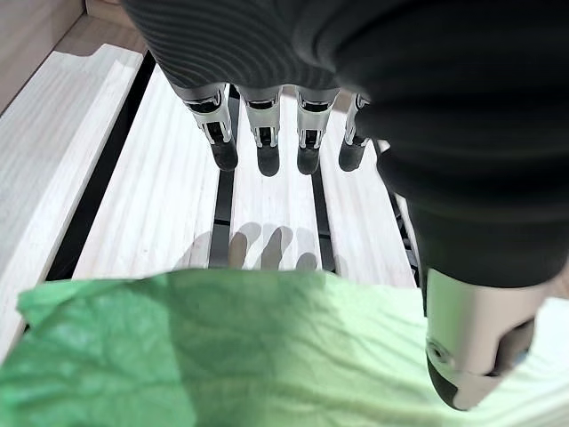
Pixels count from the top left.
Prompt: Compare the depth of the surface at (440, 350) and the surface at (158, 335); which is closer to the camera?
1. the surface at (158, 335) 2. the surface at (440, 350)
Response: 2.

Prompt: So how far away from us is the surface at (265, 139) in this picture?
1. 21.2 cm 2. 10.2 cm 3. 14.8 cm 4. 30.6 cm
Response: 3.

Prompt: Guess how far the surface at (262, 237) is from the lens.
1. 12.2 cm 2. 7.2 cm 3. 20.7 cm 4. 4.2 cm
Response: 3.

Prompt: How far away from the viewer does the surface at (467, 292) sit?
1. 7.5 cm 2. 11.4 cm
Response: 1.

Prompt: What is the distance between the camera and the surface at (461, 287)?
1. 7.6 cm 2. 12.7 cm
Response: 1.

